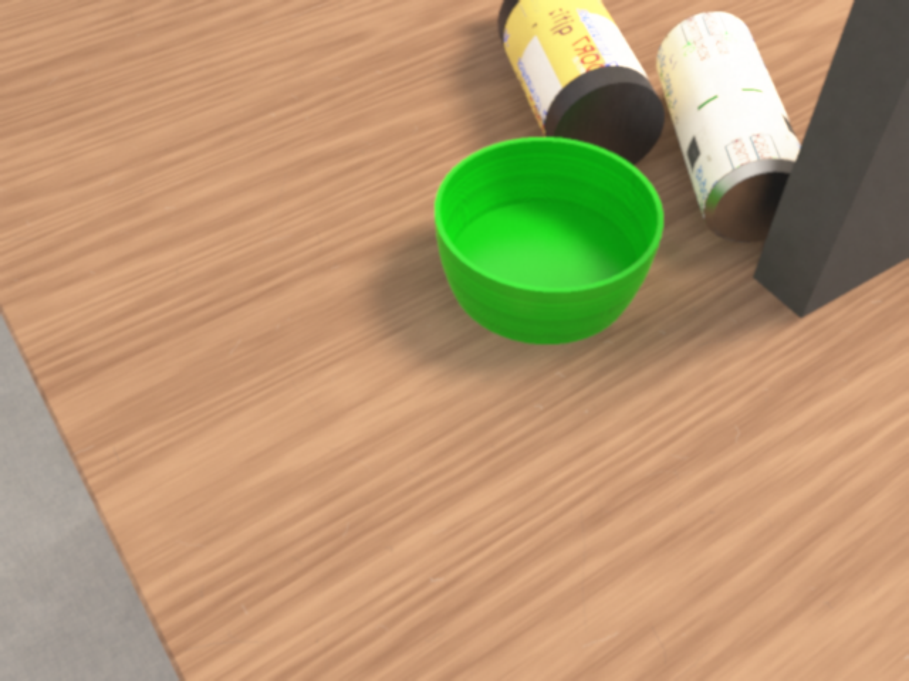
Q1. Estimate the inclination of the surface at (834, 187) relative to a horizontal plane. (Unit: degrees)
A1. about 90 degrees

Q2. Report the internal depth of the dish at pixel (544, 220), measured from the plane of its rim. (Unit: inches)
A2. about 1.4 inches

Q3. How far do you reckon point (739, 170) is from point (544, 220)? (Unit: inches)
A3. about 3.7 inches

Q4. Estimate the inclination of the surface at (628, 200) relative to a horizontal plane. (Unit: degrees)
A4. about 83 degrees

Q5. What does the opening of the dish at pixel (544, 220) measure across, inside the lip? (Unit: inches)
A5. about 3.9 inches

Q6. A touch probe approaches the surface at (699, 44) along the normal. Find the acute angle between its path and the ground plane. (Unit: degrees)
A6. about 61 degrees

